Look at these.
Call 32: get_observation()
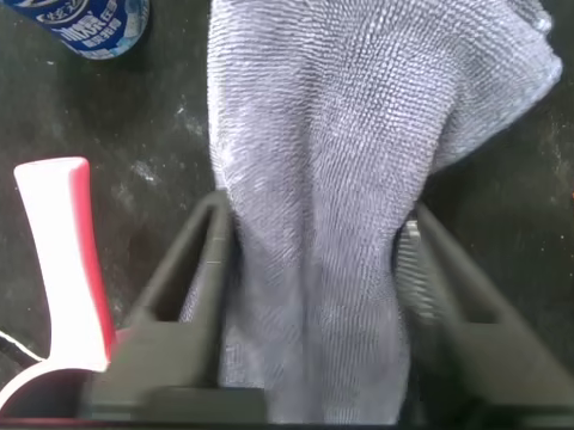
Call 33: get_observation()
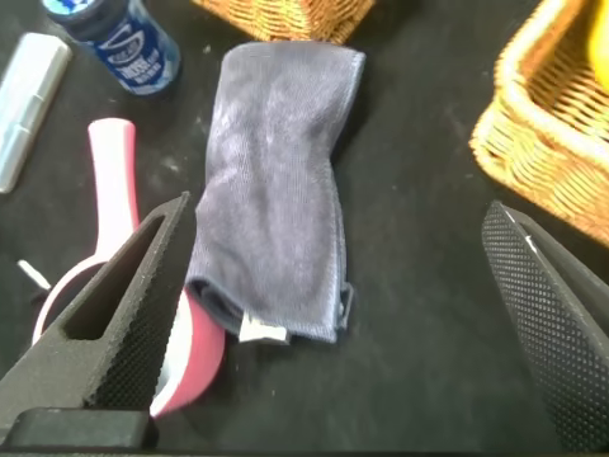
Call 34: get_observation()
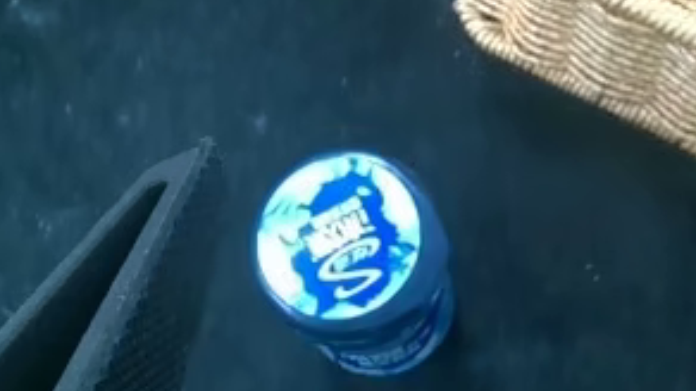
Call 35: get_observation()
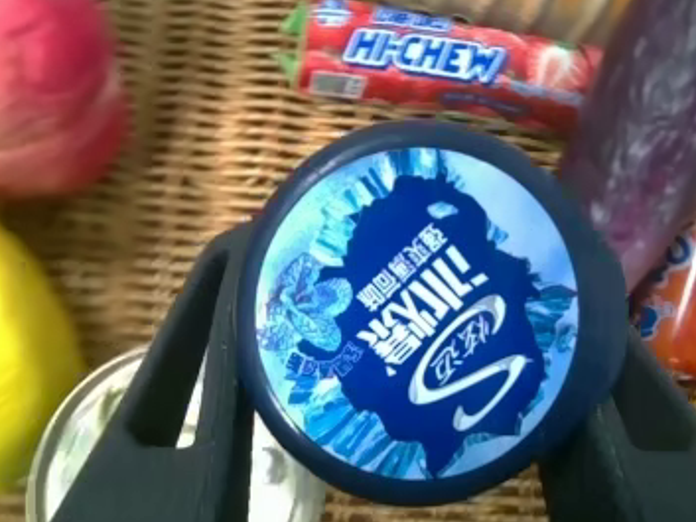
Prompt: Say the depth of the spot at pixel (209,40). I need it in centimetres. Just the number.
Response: 22.6

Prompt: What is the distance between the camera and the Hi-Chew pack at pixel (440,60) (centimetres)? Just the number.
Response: 21.0

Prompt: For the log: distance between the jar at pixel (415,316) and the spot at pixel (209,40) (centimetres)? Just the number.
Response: 17.2

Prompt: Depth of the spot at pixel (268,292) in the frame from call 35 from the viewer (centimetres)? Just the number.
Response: 9.0

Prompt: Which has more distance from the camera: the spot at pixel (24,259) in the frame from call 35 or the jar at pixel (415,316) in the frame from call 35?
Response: spot at pixel (24,259) in the frame from call 35

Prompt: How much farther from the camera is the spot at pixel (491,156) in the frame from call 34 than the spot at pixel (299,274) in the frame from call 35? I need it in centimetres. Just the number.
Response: 18.6

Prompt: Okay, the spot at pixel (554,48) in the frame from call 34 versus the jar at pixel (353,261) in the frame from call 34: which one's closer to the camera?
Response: jar at pixel (353,261) in the frame from call 34

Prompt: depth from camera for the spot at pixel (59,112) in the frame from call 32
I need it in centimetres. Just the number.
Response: 19.6

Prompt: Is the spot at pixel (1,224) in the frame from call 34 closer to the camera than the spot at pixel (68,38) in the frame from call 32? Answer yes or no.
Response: no

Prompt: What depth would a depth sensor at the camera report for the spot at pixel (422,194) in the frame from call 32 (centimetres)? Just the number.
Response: 17.4

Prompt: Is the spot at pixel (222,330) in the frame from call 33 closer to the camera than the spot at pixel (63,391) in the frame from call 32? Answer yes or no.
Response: no

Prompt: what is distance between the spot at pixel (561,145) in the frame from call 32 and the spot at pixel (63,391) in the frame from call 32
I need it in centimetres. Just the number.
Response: 24.5

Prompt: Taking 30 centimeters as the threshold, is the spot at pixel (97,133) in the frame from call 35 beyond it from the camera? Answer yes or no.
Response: no

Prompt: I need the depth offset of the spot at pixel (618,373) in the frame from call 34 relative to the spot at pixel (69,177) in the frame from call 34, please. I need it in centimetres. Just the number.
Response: -5.9

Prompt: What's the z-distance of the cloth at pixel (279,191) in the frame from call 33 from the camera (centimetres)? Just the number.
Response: 23.4

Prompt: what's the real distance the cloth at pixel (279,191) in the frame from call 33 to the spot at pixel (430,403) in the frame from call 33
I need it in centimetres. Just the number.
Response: 14.0

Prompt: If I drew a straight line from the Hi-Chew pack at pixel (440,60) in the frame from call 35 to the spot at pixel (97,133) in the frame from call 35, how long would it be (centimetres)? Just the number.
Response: 10.9

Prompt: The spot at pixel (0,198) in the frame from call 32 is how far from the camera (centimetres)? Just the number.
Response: 20.1

